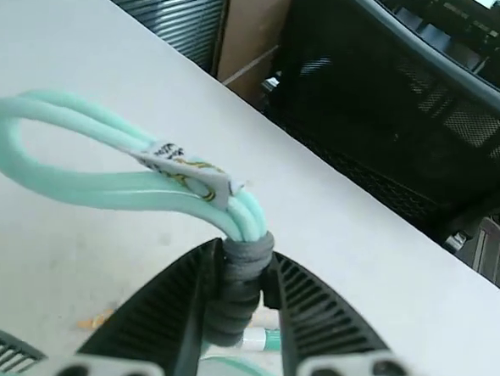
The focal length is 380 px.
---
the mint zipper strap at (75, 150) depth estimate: 16.8 inches.
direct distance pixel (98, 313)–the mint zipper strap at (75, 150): 7.3 inches.
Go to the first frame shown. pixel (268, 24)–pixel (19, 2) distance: 44.4 inches.
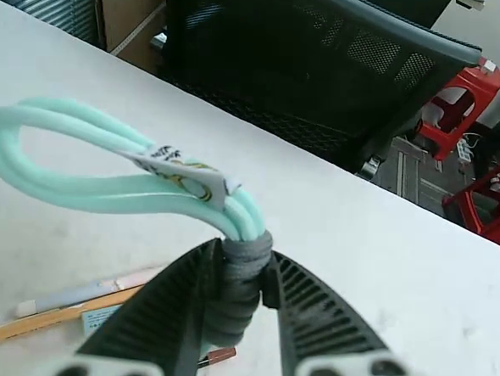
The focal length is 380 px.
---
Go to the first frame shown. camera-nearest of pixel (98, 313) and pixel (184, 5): Pixel (98, 313).
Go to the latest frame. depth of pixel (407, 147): 77.3 inches.
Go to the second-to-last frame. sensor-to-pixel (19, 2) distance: 21.4 inches.
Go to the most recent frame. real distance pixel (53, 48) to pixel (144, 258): 12.5 inches.
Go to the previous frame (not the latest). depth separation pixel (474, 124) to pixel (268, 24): 37.9 inches.
